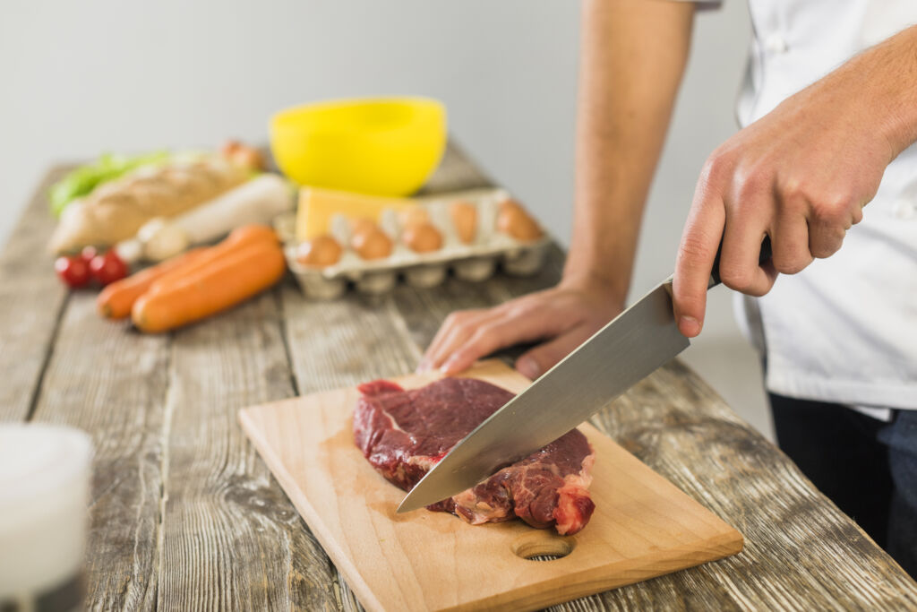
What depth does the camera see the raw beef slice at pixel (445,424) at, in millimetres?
855 mm.
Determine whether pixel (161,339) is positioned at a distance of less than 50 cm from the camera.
No.
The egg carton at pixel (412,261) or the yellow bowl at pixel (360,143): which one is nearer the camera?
The egg carton.
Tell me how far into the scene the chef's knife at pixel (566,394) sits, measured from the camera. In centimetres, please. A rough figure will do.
81 cm.
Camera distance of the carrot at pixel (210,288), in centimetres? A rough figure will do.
112 cm.
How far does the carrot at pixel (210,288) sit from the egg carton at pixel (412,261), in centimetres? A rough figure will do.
18 cm.
